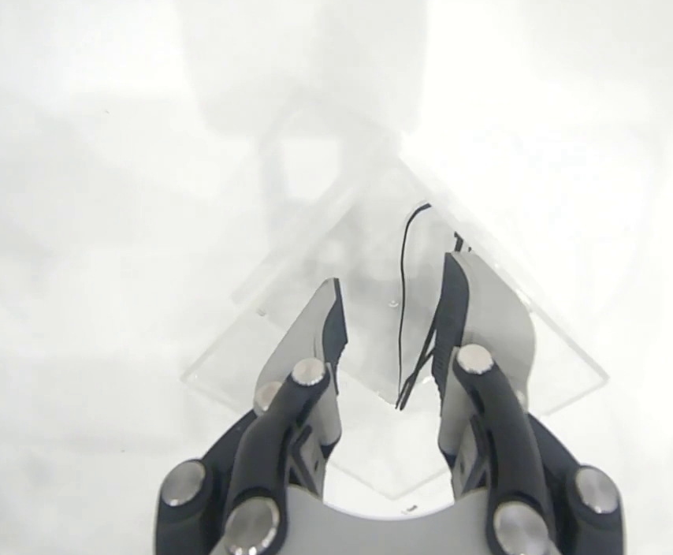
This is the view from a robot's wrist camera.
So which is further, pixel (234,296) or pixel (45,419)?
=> pixel (45,419)
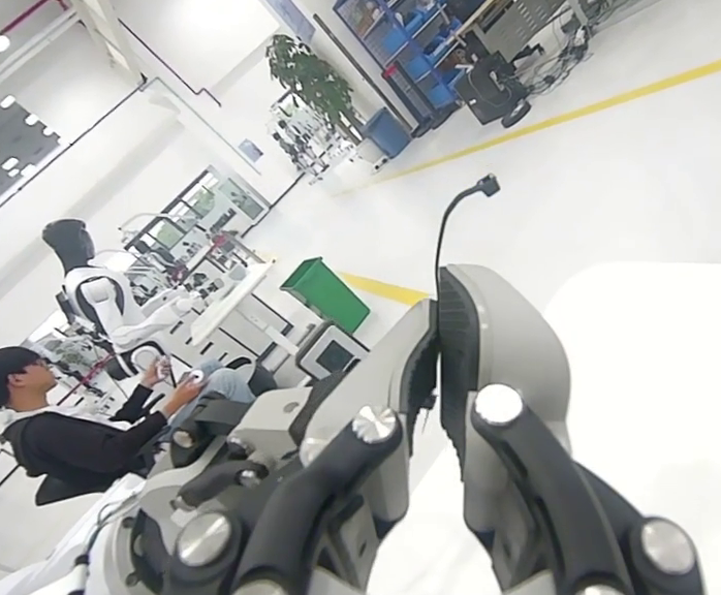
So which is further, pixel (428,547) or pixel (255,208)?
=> pixel (255,208)
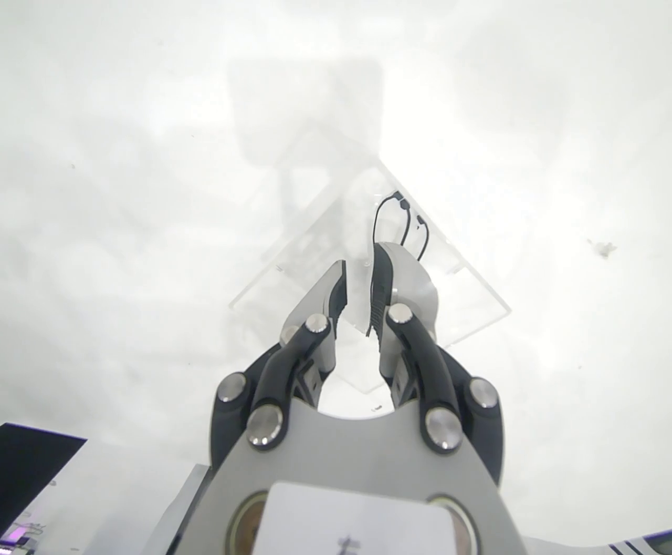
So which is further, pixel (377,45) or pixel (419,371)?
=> pixel (377,45)
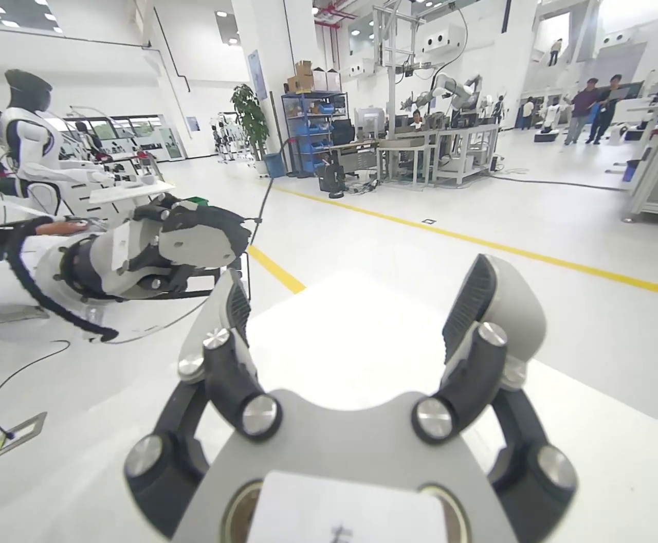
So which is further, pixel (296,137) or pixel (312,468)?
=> pixel (296,137)
